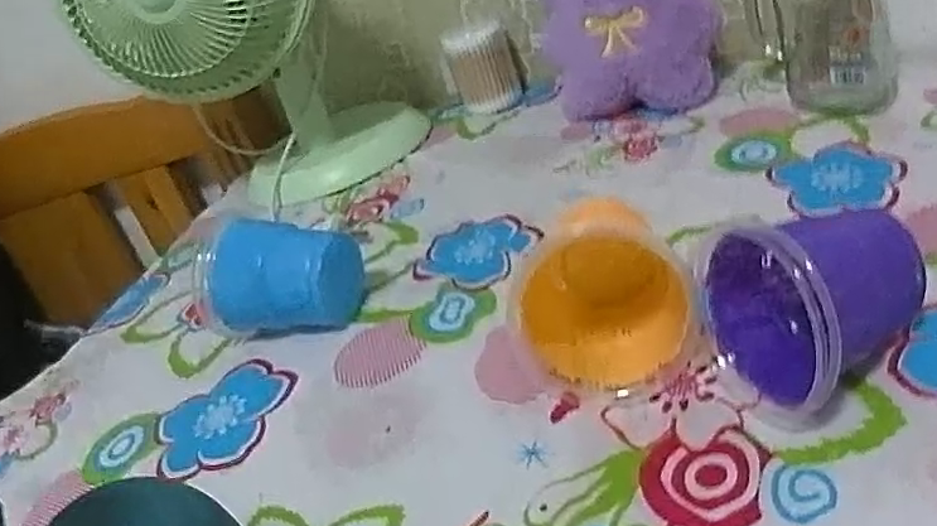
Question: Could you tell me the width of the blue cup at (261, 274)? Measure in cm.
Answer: 6.1 cm

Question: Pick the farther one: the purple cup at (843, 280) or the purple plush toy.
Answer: the purple plush toy

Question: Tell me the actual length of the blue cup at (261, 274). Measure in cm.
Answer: 9.8 cm

